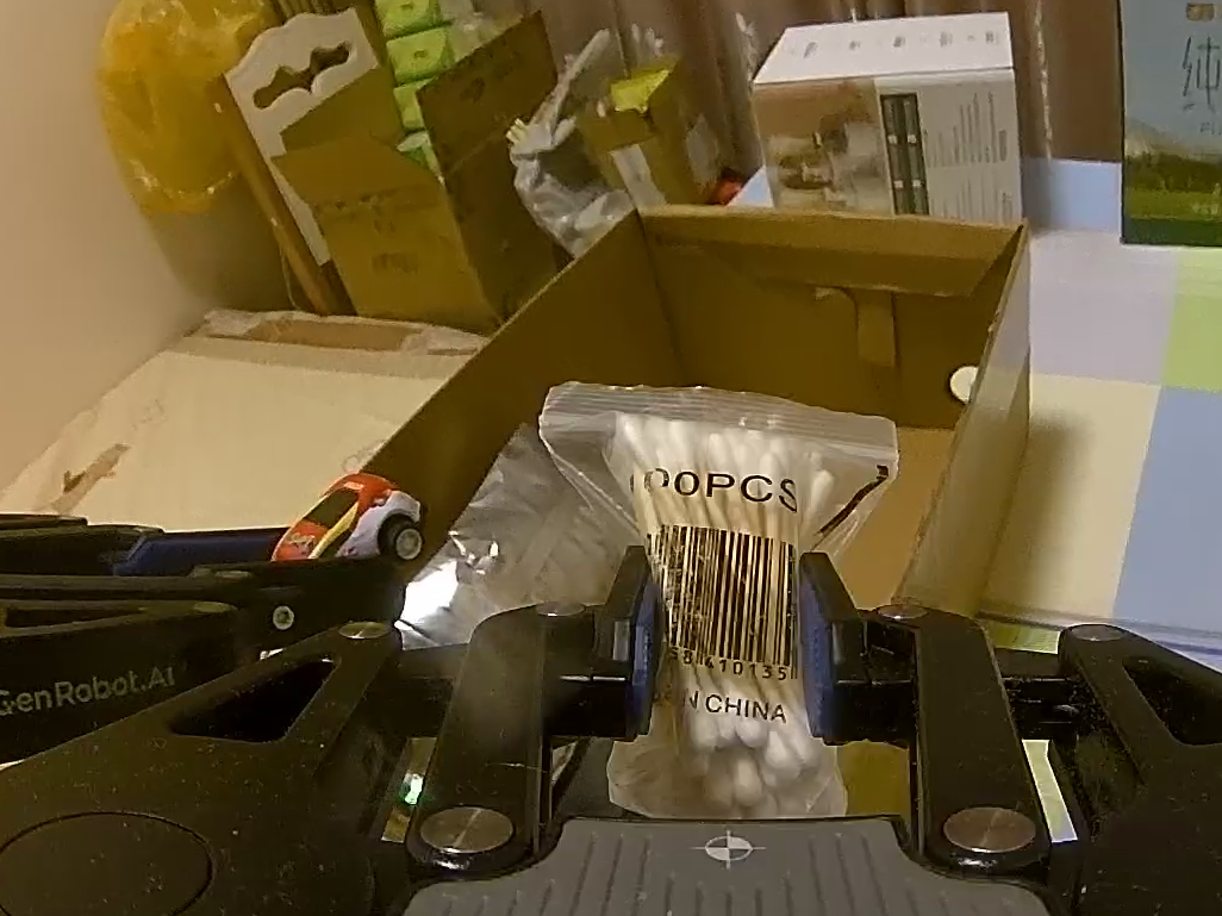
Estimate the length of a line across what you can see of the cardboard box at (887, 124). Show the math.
True size: about 17.8 cm
Edge pixels: (759, 132), (1018, 117)
Apparent size = sqrt((1018 - 759)^2 + (132 - 117)^2) = 259 px
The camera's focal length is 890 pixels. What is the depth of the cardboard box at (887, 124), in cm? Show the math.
Distance from the camera = focal length * true size / apparent size = 890 * 17.8 / 259 = 61.2 cm
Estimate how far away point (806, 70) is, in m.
0.60
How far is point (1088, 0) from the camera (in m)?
1.35
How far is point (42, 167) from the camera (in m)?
1.18
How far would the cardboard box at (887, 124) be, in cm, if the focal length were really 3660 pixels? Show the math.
Distance from the camera = focal length * true size / apparent size = 3660 * 17.8 / 259 = 251.5 cm
